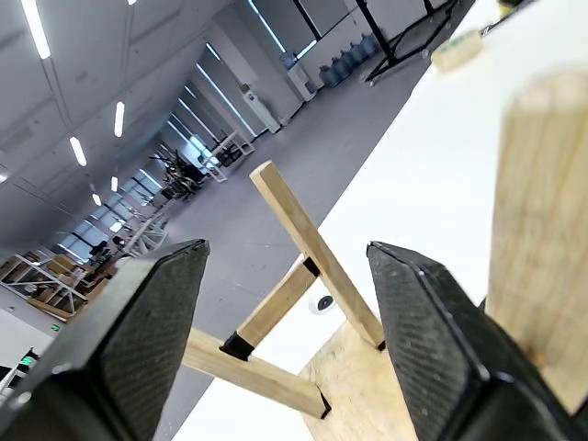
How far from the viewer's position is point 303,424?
0.996ft

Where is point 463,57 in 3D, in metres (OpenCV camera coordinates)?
(0.423, -0.440, 0.691)

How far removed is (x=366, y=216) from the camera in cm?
50.7

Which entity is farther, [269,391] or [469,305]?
[269,391]

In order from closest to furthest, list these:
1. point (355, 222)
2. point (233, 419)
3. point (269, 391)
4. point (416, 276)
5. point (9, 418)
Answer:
1. point (9, 418)
2. point (416, 276)
3. point (269, 391)
4. point (233, 419)
5. point (355, 222)

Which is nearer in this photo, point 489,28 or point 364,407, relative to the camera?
point 364,407

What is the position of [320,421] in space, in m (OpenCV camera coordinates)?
(0.028, 0.196, 0.294)

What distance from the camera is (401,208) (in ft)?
1.492

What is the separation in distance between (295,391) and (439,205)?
0.315m

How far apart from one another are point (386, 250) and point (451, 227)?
1.059 feet

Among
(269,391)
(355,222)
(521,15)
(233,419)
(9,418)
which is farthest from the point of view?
(521,15)

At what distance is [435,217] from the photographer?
39.0cm

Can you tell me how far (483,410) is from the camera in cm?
4.9

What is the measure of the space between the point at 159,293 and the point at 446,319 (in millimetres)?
65

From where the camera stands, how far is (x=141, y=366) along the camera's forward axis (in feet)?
0.201

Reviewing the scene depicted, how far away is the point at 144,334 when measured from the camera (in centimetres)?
6.3

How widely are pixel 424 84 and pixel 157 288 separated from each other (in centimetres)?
89.1

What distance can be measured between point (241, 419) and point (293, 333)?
127 millimetres

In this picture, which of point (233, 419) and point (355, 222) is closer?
point (233, 419)

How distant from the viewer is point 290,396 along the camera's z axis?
0.268 metres

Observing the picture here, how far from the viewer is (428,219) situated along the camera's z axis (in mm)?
397

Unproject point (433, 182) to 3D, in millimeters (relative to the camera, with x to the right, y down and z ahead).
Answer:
(225, -84, 448)
